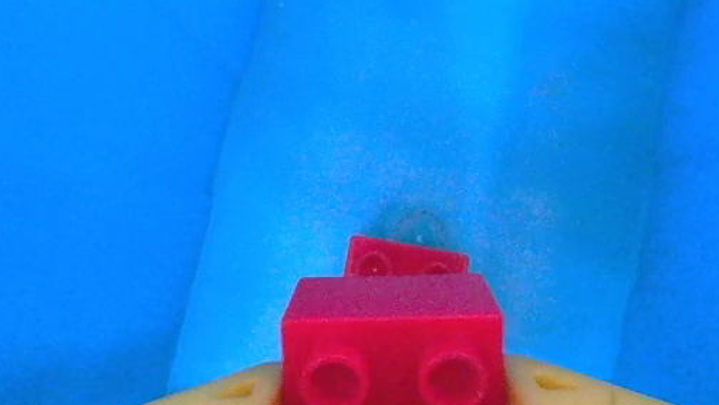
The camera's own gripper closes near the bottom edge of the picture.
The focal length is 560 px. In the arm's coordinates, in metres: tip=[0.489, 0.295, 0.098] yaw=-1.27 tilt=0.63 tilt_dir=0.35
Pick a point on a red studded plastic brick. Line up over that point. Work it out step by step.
Red studded plastic brick: pixel (391, 380)
Spot straight below the gripper: (396, 385)
Error right in the image: about 0.000 m
Error up in the image: about 0.004 m
Image right, in the arm's axes = (cos(yaw), sin(yaw)) = (cos(-1.27), sin(-1.27)) = (0.296, -0.955)
Image up, in the arm's axes = (-sin(yaw), cos(yaw)) = (0.955, 0.296)
Move = error right * image right + error up * image up = 0.000 * (0.296, -0.955) + 0.004 * (0.955, 0.296) = (0.004, 0.001) m
Goal = tip + move = (0.489, 0.295) + (0.004, 0.001) = (0.493, 0.296) m
Length of the move = sqrt(0.004^2 + 0.001^2) = 0.004 m
Lined up before the move (within 0.02 m)? 0.004 < 0.02, so yes
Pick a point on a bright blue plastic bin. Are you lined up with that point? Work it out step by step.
Bright blue plastic bin: pixel (105, 118)
Spot straight below the gripper: (396, 385)
Error right in the image: about -0.057 m
Error up in the image: about 0.050 m
Image right, in the arm's axes = (cos(yaw), sin(yaw)) = (cos(-1.27), sin(-1.27)) = (0.296, -0.955)
Image up, in the arm's axes = (-sin(yaw), cos(yaw)) = (0.955, 0.296)
Move = error right * image right + error up * image up = -0.057 * (0.296, -0.955) + 0.050 * (0.955, 0.296) = (0.031, 0.069) m
Goal = tip + move = (0.489, 0.295) + (0.031, 0.069) = (0.520, 0.364) m
Length of the move = sqrt(0.031^2 + 0.069^2) = 0.076 m
Lined up (within 0.02 m)? 0.076 >= 0.02, so no
